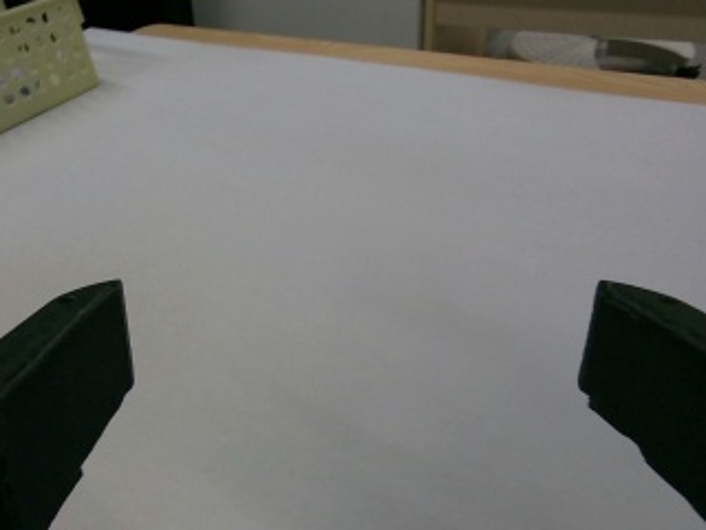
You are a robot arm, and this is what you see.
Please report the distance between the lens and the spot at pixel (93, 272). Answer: 24.1 centimetres
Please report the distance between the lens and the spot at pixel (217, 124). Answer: 36.0 centimetres
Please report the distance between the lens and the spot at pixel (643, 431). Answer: 8.3 centimetres
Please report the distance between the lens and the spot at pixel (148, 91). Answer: 42.1 centimetres
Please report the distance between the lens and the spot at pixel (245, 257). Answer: 24.3 centimetres
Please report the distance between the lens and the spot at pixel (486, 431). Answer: 16.9 centimetres
